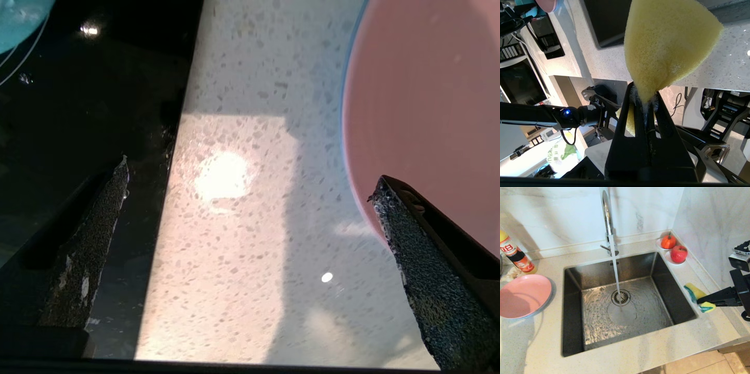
### how far the surface at <116, 146> from the surface at <347, 61>
Use millimeters. Roughly is fine. Just the number.
127

### how far away is the surface at <116, 146> from the camera in this shot
Use millimeters. Roughly is fine. Just the number.
179

### the camera and the surface at <347, 61> more than 390 mm apart?
no

### Estimate depth: the surface at <494, 168>. Use millimeters. Roughly is fine. Just the number.
198

### Relative to the camera, is the surface at <406, 326> nearer than the surface at <415, 20>?
no

